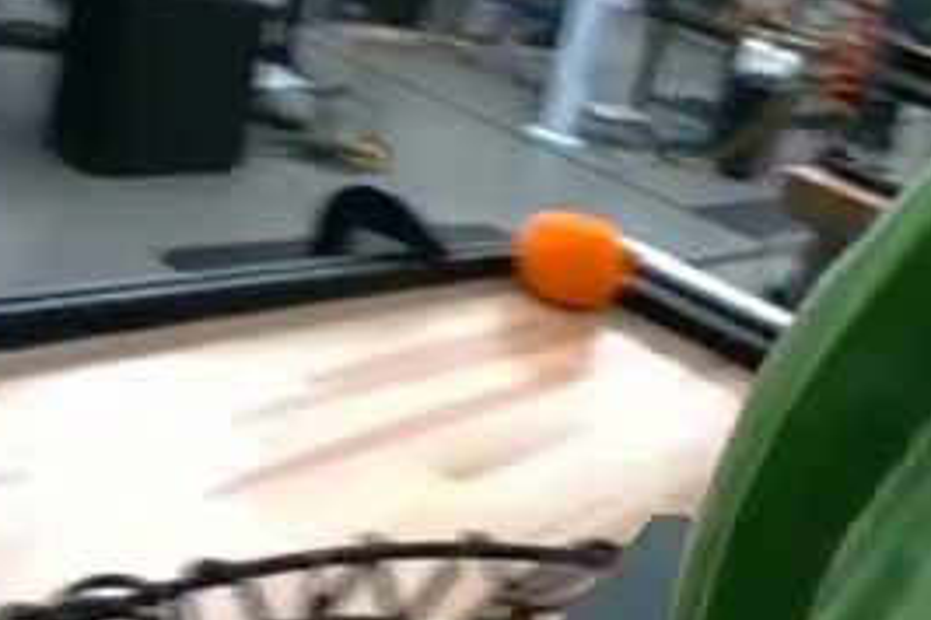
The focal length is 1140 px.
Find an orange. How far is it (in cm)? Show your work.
Position in the image: (572, 257)
Endpoints: (516, 260), (628, 260)
Span in pixels = 628 − 516 = 112 px
Physical span ≈ 8.1 cm
Depth = focal length × physical span / span in pixels = 1140 × 8.1 / 112 = 82.4 cm
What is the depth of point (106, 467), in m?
0.447
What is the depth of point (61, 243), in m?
2.813
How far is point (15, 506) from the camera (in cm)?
40.8
